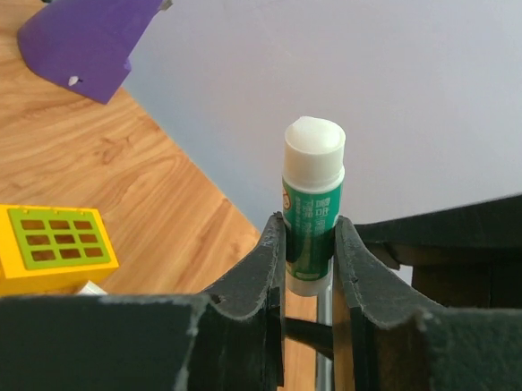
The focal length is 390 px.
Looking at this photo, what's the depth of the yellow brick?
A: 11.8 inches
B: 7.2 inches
A

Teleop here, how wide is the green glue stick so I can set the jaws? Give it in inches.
0.7 inches.

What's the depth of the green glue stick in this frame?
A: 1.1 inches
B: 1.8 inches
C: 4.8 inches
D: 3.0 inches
C

